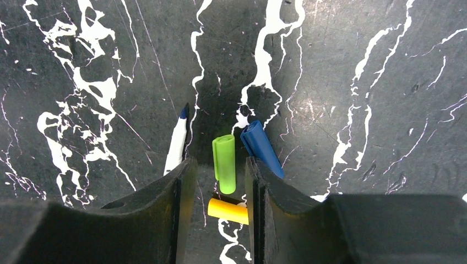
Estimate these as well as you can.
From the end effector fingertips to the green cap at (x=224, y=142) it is 13 mm.
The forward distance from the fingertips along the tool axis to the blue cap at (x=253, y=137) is 7 mm.
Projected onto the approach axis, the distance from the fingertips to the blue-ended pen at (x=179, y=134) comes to 14 mm.
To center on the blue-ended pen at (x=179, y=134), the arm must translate left.
